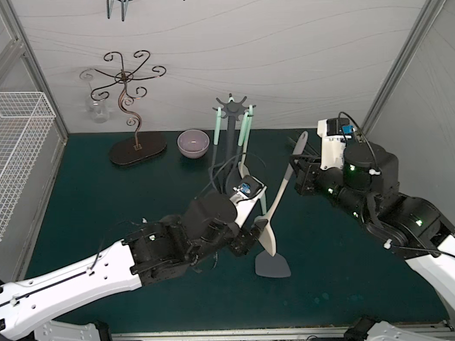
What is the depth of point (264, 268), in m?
0.868
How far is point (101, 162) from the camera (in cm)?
114.1
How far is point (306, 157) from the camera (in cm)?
59.4
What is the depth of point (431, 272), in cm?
43.2
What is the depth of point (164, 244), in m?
0.468
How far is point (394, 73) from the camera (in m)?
1.046
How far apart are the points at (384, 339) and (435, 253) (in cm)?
30.0
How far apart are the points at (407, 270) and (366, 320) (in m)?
0.297
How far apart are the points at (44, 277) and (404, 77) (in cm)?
116.5
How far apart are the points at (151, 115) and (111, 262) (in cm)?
80.8
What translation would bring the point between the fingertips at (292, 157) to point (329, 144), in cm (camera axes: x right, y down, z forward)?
3.7, -2.2, -10.2
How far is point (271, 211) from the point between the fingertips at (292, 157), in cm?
13.8
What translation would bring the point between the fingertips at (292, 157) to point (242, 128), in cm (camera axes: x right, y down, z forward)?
-9.6, -7.1, 7.9
